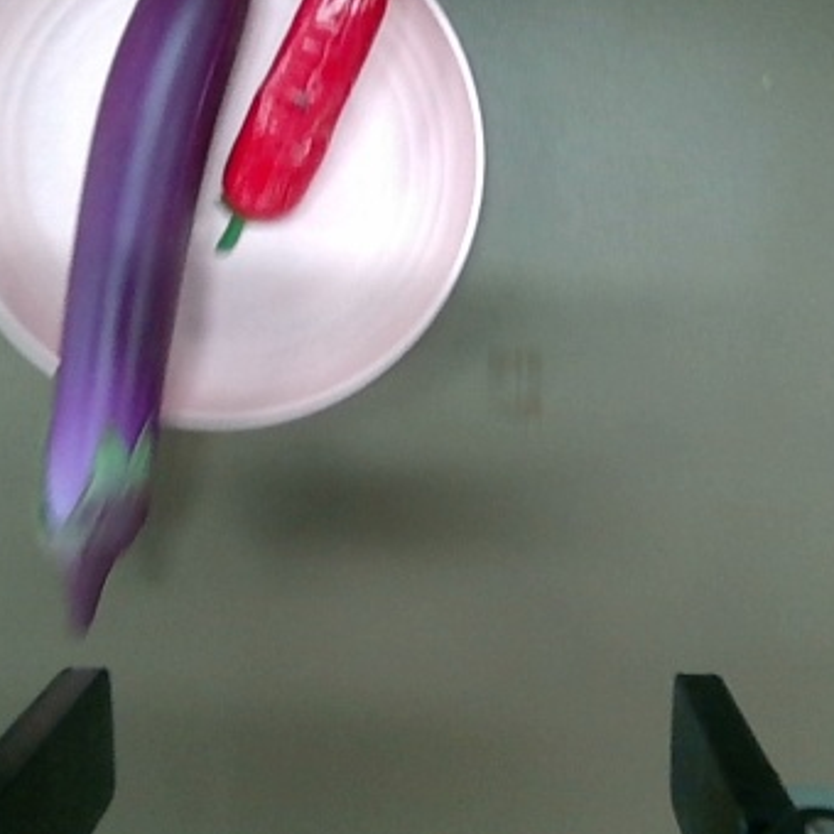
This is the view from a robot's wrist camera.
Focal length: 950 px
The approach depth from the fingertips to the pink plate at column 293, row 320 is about 22 cm.
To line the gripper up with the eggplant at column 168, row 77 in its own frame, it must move 13 cm up.
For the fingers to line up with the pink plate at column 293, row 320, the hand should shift 5 cm left.
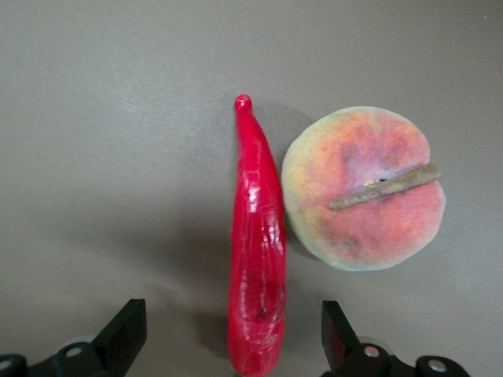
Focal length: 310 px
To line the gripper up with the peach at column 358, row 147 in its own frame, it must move 8 cm up.
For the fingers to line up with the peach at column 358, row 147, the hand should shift 5 cm right.
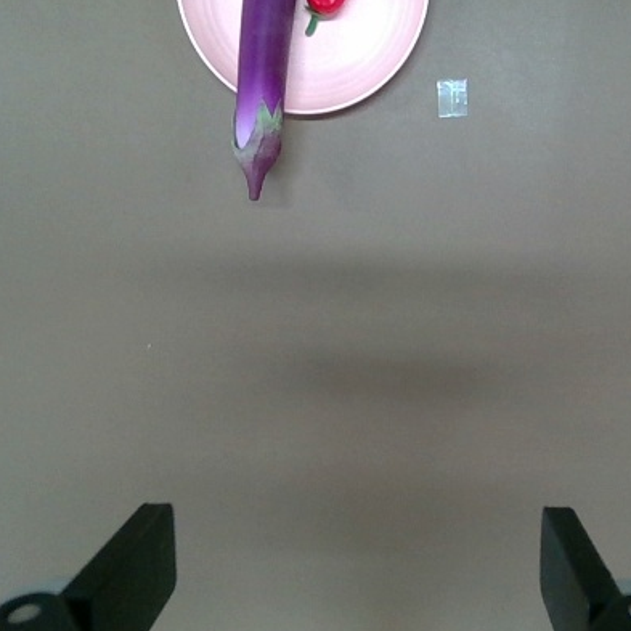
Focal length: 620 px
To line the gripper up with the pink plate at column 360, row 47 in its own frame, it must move 22 cm up.
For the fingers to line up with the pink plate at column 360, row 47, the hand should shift 2 cm left.
